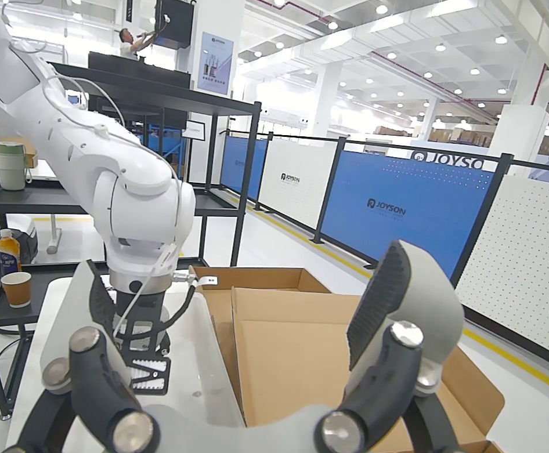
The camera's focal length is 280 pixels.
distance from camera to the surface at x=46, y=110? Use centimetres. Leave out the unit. 29.4
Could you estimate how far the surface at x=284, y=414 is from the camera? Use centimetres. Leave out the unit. 30.6
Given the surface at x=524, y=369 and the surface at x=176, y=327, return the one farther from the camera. surface at x=524, y=369
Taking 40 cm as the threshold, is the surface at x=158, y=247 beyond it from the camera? no
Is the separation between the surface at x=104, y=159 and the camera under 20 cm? no
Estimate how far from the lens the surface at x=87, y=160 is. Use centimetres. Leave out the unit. 28.7
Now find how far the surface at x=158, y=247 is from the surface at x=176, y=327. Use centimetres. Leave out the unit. 22.9
